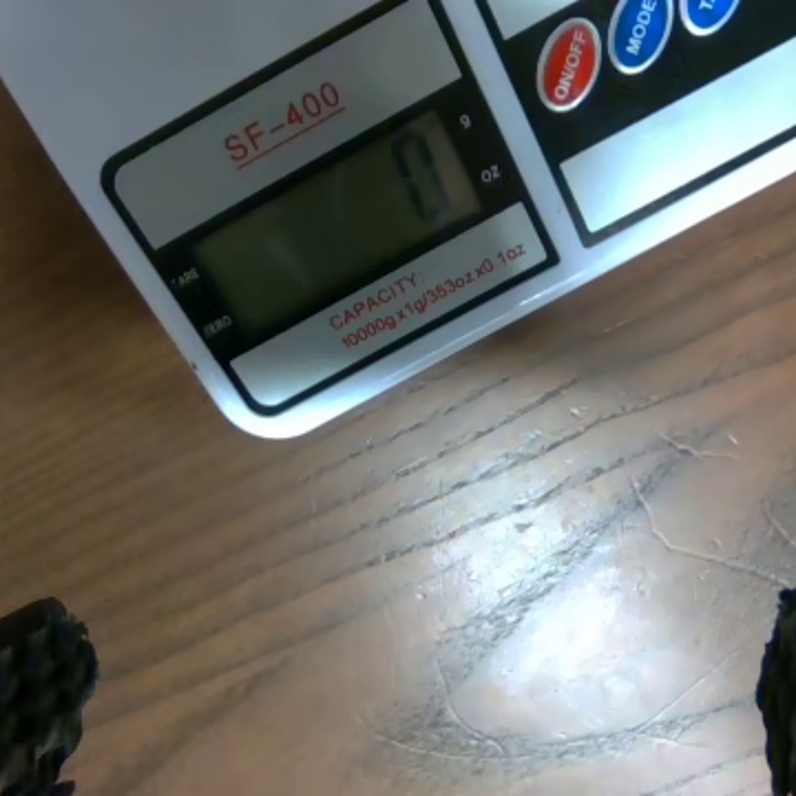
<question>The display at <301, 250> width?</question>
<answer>21 mm.</answer>
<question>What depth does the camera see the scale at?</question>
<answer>132 mm.</answer>
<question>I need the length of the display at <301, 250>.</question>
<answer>51 mm.</answer>
